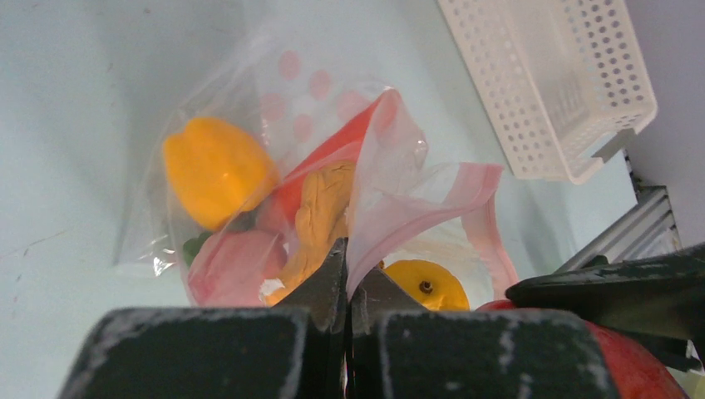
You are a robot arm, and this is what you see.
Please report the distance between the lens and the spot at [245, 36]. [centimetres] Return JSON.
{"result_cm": 33}
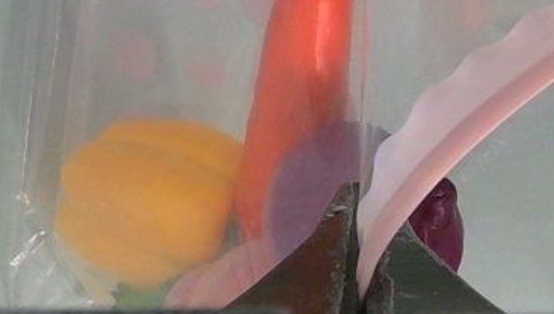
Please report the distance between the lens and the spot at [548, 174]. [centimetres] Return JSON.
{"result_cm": 44}
